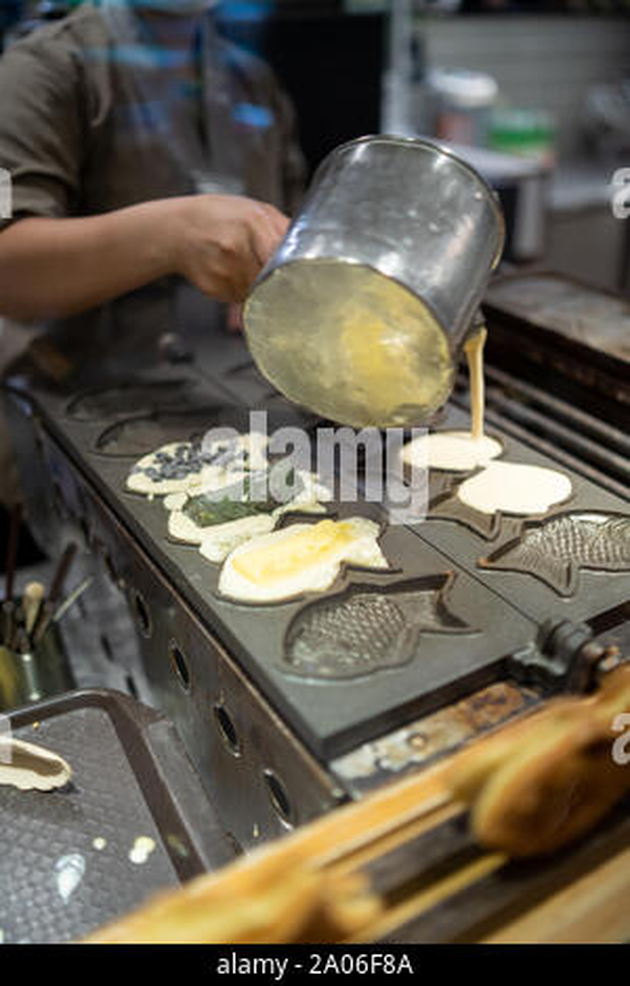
If the metal pitcher near (376, 284) and the green filling near (234, 502) were placed side by side, the bigger would be the metal pitcher.
Of the green filling near (234, 502) and the metal pitcher near (376, 284), the shallower in depth is the metal pitcher.
Side to side, the width of the metal pitcher near (376, 284) is about 6.1 in.
The estimated width of the fish-shaped mold near (368, 628) is 2.6 in.
